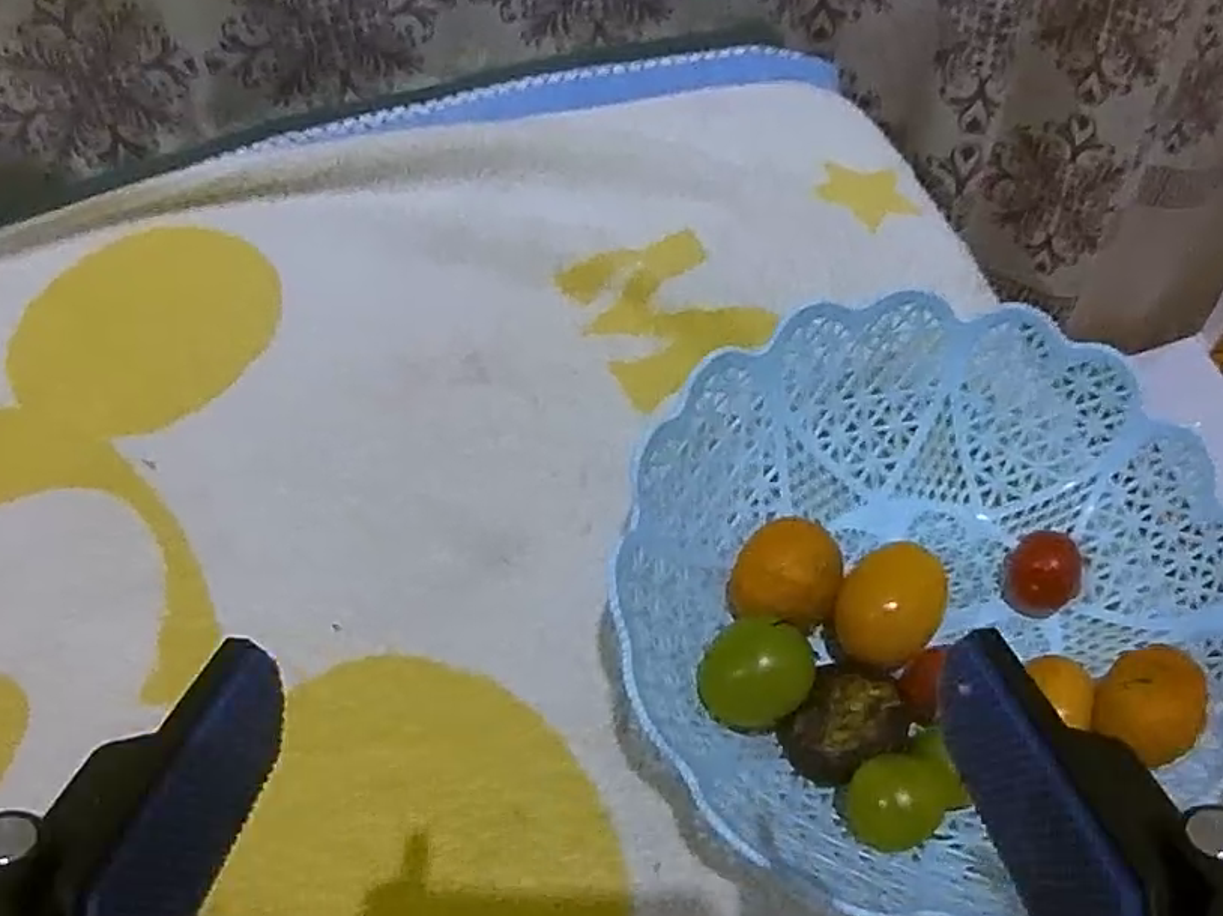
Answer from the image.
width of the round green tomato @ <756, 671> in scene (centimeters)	3.5
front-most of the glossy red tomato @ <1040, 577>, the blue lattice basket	glossy red tomato
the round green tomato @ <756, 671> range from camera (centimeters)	25.7
